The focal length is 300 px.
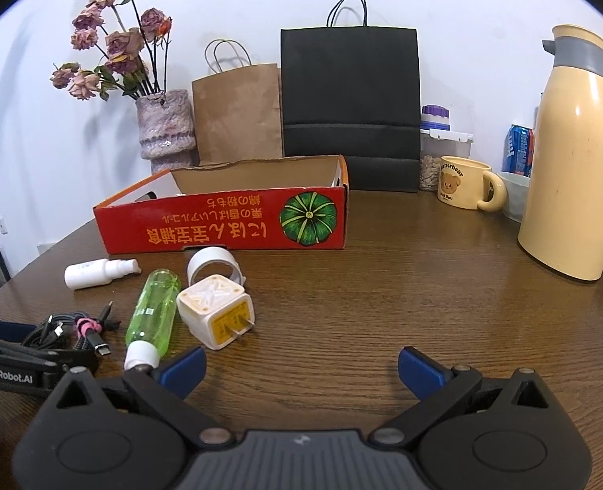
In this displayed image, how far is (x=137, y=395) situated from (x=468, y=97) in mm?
736

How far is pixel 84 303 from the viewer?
25.1 centimetres

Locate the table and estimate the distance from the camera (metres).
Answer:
(382, 290), 0.249 metres

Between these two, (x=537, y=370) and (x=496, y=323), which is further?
(x=496, y=323)

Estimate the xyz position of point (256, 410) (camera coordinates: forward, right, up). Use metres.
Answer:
(0.147, -0.026, -0.092)

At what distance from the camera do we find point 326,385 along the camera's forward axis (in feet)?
0.531

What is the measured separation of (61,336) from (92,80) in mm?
550

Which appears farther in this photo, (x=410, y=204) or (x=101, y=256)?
(x=410, y=204)

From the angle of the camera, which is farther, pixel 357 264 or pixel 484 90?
pixel 484 90

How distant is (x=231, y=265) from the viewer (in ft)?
0.755

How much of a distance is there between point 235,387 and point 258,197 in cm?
19.4

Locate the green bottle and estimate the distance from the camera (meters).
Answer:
(153,314), 0.187 meters

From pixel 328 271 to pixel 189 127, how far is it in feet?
1.690

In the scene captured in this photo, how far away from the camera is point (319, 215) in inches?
12.02

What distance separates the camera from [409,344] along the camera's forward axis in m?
0.187

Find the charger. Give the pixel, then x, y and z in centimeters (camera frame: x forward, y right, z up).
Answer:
(217, 316), at (18.2, -5.5, -4.5)

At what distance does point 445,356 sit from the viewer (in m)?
0.173

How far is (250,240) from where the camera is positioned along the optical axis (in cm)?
32.7

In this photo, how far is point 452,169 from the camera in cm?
44.1

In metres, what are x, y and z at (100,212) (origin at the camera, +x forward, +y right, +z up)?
(0.326, -0.265, 0.050)

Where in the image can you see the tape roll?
[213,264]
